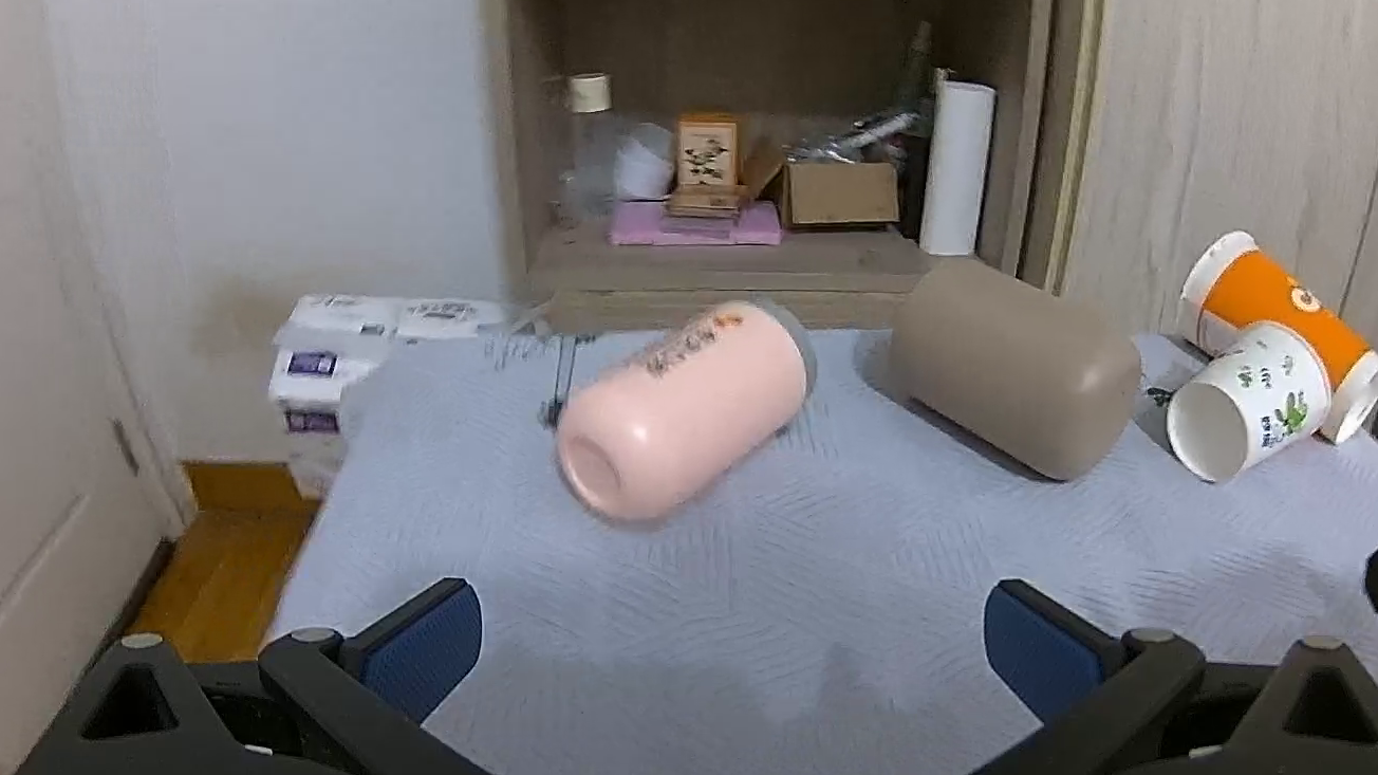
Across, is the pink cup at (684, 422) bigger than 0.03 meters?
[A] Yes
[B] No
A
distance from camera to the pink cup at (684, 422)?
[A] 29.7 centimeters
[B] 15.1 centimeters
A
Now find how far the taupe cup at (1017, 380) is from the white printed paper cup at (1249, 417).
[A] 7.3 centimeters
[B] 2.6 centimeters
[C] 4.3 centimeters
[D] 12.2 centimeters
D
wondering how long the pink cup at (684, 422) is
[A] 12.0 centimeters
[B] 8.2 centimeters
A
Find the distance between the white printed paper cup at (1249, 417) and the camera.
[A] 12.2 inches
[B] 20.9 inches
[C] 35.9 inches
A
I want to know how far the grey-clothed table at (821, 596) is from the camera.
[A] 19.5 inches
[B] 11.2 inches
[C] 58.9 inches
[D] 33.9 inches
B
